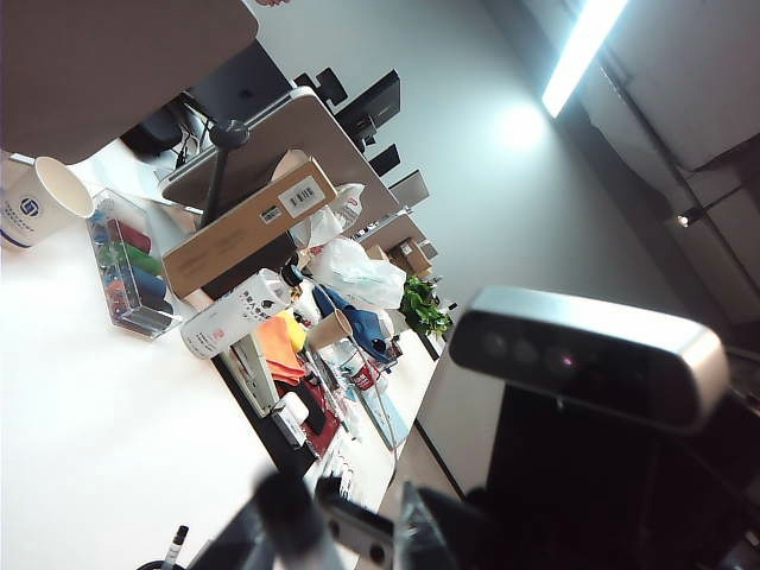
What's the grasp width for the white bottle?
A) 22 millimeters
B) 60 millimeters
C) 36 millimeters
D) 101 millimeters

B

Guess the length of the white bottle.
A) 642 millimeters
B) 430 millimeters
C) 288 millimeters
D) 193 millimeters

D

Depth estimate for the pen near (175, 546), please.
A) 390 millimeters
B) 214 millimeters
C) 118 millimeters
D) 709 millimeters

A

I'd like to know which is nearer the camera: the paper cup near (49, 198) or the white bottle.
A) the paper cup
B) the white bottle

A

